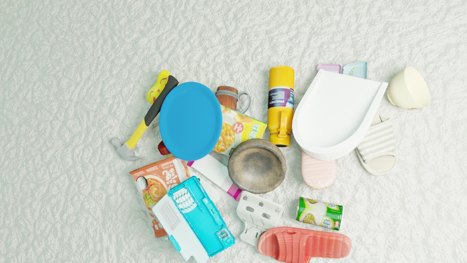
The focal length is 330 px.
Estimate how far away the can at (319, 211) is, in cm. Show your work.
Edges: (297, 208), (341, 218)
Physical size ≈ 12.3 cm
Size in the image = √((341 - 297)² + (218 - 208)²) = 45 px
Depth = focal length · physical size / size in the image = 330 · 12.3 / 45 = 90.2 cm
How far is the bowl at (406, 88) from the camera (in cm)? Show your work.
Edges: (387, 92), (429, 92)
Physical size ≈ 11.7 cm
Size in the image = 429 - 387 = 42 px
Depth = focal length · physical size / size in the image = 330 · 11.7 / 42 = 91.9 cm
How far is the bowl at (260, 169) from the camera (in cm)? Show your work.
Edges: (227, 166), (286, 166)
Physical size ≈ 16.5 cm
Size in the image = 286 - 227 = 59 px
Depth = focal length · physical size / size in the image = 330 · 16.5 / 59 = 92.3 cm
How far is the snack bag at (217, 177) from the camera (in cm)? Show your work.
Edges: (190, 161), (240, 197)
Physical size ≈ 18.8 cm
Size in the image = √((240 - 190)² + (197 - 161)²) = 62 px
Depth = focal length · physical size / size in the image = 330 · 18.8 / 62 = 100.1 cm
